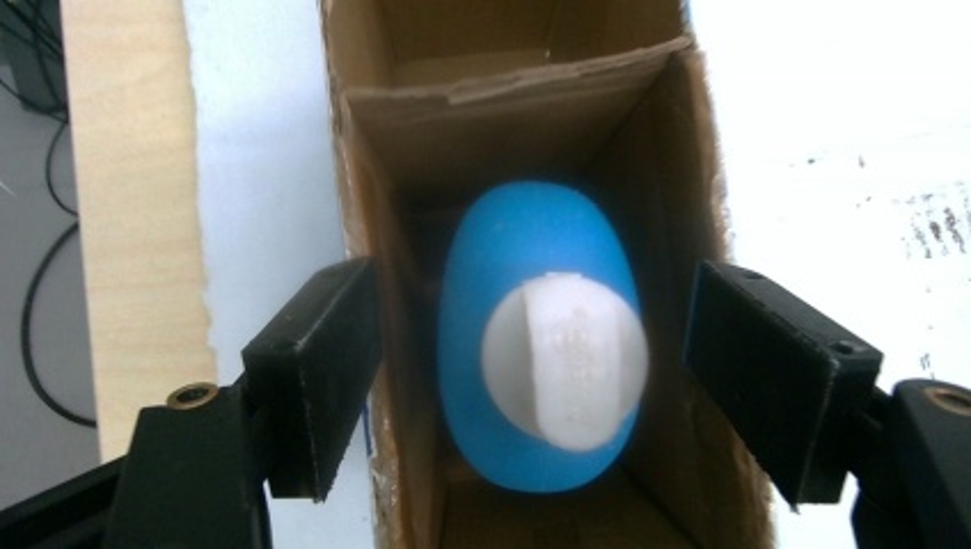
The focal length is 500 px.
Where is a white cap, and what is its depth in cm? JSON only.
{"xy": [564, 344], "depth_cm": 10.4}
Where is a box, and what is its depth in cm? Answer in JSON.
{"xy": [493, 92], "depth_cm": 13.4}
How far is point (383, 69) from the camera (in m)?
0.236
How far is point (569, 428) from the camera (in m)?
0.103
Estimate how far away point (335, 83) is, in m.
0.132
